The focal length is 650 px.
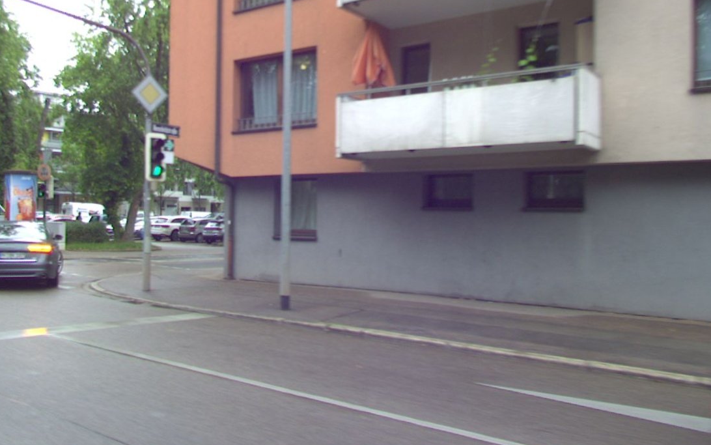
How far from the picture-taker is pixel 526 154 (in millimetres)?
11298

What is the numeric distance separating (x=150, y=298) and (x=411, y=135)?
234 inches

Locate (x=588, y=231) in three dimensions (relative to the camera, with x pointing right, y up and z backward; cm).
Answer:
(375, -13, -1117)

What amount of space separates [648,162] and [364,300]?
5.11 m

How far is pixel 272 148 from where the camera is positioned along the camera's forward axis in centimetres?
1410

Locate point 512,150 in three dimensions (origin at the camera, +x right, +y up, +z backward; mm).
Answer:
(2604, 1181, -11345)

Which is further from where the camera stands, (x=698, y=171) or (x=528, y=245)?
(x=528, y=245)

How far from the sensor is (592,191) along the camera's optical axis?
1114 centimetres

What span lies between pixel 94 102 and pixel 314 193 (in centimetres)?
1789

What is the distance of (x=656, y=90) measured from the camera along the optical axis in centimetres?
1029

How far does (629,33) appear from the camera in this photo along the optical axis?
34.4 feet

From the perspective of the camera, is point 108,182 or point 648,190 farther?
point 108,182

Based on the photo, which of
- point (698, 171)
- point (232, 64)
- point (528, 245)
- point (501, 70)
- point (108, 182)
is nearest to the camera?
point (698, 171)

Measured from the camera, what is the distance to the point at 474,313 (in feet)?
36.1

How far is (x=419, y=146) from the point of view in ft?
36.8

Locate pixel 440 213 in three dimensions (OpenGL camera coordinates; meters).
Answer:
(1.56, 0.17, -12.53)

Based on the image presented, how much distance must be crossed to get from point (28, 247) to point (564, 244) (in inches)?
401

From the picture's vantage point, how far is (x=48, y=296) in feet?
40.8

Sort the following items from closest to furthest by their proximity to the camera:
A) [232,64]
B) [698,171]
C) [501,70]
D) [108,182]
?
1. [698,171]
2. [501,70]
3. [232,64]
4. [108,182]

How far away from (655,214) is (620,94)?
1.89 metres

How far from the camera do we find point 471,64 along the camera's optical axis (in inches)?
505

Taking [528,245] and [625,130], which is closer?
[625,130]

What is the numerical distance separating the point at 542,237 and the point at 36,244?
32.2ft
